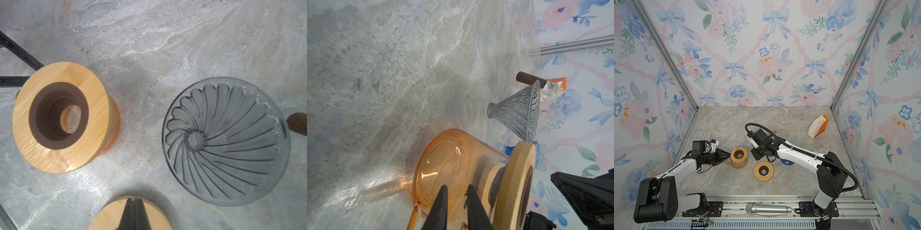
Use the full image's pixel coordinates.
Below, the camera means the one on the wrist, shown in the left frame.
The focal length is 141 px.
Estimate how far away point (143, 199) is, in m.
0.190
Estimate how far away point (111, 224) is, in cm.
18.6
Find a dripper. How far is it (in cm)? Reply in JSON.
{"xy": [225, 142], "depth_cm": 17.4}
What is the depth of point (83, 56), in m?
0.248
